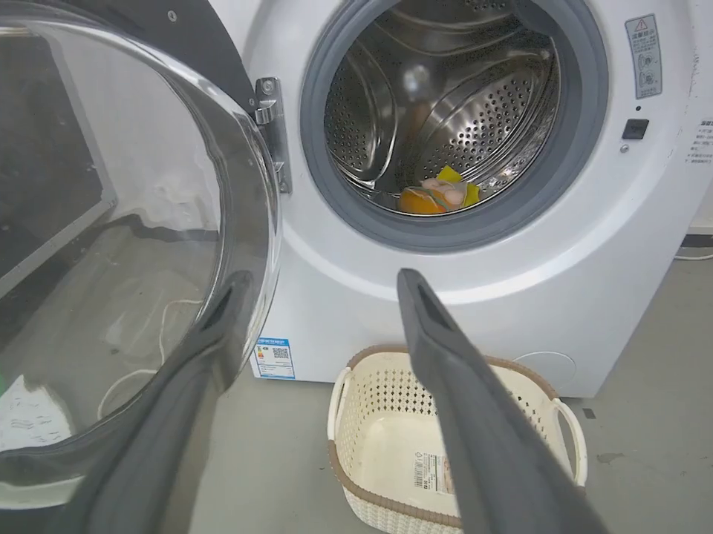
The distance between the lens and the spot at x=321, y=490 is 55.9 cm.
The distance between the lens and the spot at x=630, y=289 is 51.1 cm.
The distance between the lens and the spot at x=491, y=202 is 51.6 cm.
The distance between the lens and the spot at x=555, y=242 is 49.5 cm.
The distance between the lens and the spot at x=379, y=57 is 70.6 cm.
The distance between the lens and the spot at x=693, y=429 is 63.2 cm.
